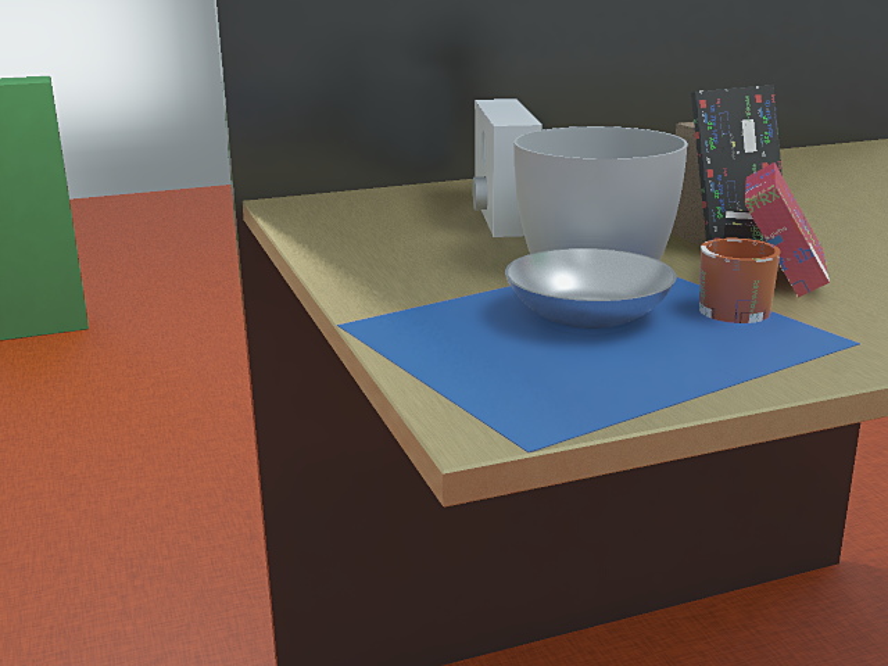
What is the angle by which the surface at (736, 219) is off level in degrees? 2°
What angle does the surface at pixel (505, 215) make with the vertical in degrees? 0°
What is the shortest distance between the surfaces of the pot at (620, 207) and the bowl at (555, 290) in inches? 0.6 inches
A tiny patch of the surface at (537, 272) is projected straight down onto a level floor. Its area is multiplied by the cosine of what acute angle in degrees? 54°
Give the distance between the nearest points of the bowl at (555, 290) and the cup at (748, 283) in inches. 1.0 inches
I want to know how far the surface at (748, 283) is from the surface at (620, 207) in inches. 6.1 inches
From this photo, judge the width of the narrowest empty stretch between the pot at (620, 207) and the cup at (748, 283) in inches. 3.0 inches
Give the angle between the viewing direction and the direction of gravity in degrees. 69°
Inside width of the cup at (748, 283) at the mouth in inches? 2.4 inches
